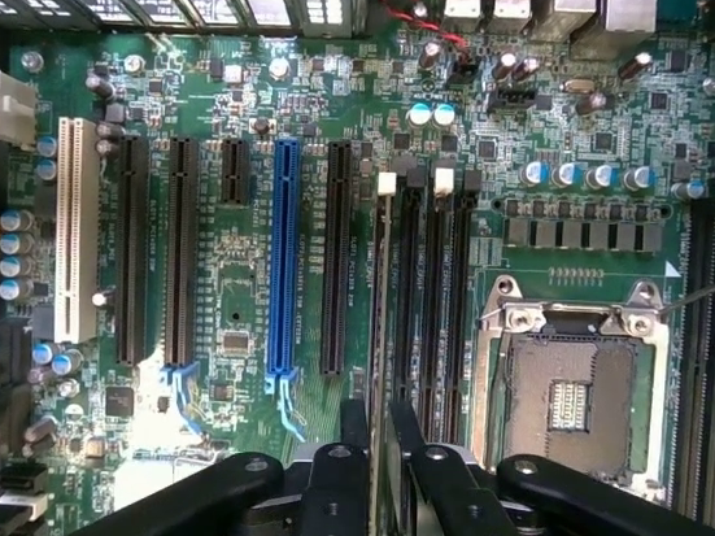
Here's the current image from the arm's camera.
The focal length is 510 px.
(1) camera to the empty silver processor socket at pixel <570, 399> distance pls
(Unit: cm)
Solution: 20.7 centimetres.
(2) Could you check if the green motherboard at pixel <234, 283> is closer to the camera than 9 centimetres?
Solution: No.
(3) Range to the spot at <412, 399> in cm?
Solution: 20.5 centimetres.
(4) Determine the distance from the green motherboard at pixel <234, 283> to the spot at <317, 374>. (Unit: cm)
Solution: 5.0 centimetres.
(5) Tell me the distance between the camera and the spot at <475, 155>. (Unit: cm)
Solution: 20.3 centimetres.
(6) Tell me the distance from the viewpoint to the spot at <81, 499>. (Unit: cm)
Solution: 20.8 centimetres.
